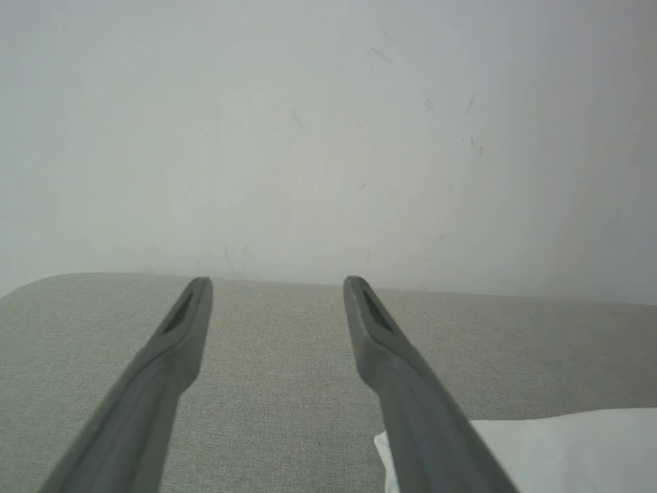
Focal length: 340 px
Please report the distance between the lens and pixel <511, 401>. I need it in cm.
30.3 centimeters
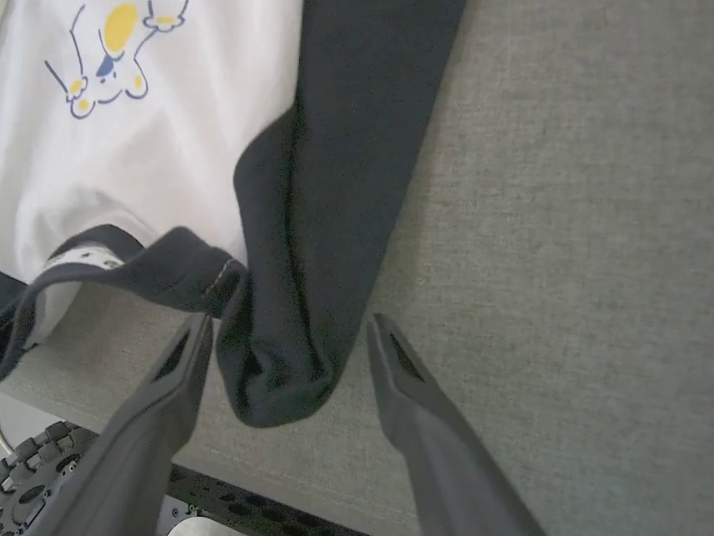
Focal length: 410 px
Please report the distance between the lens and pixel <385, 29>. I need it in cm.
14.4 centimeters
